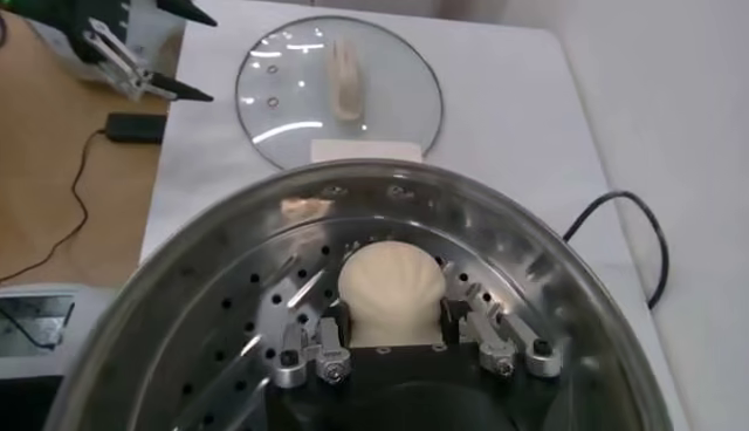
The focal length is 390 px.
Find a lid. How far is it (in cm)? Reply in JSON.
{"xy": [284, 89], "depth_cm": 50.5}
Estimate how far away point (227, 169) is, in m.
0.456
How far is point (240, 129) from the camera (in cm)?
47.9
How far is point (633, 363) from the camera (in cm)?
21.0
